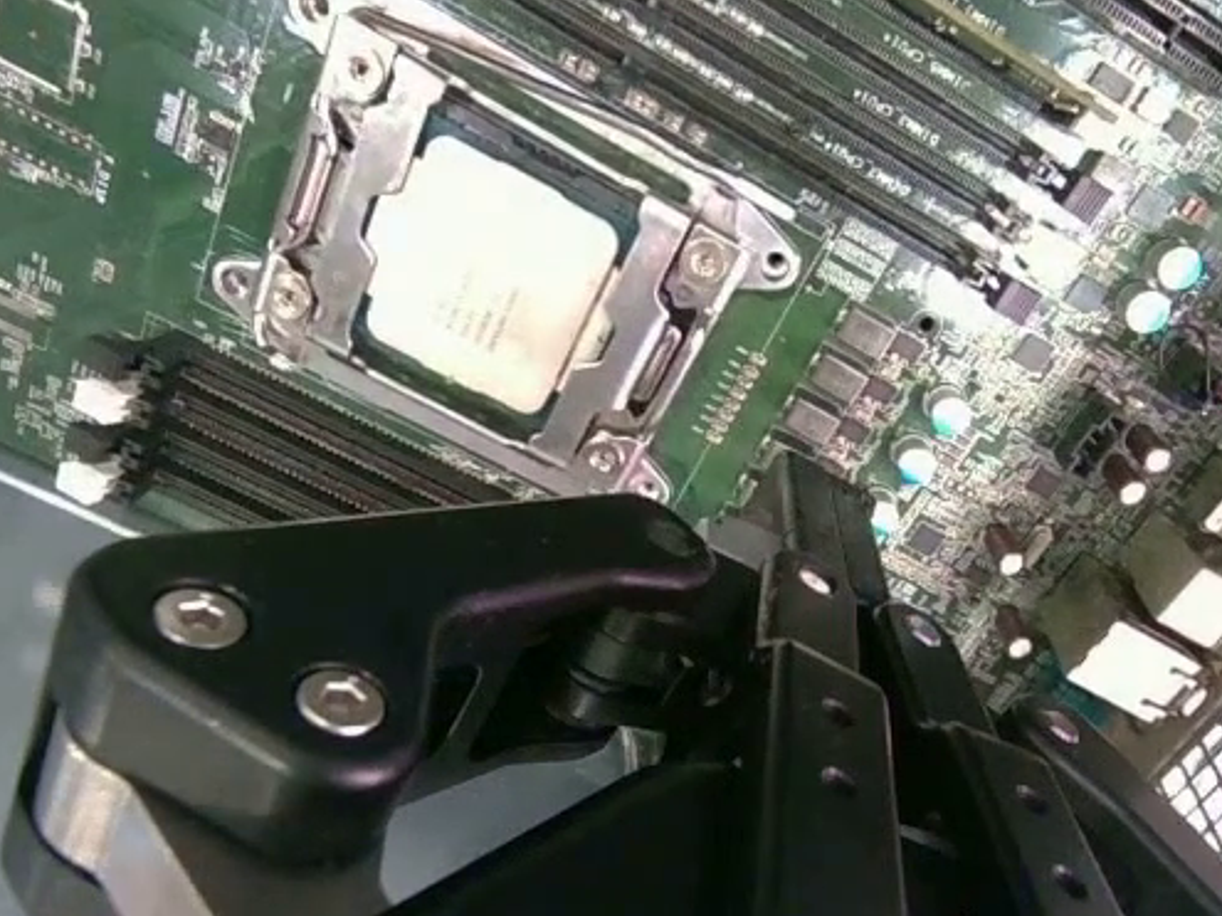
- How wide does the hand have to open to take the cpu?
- 1.7 inches
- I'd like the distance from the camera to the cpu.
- 7.4 inches
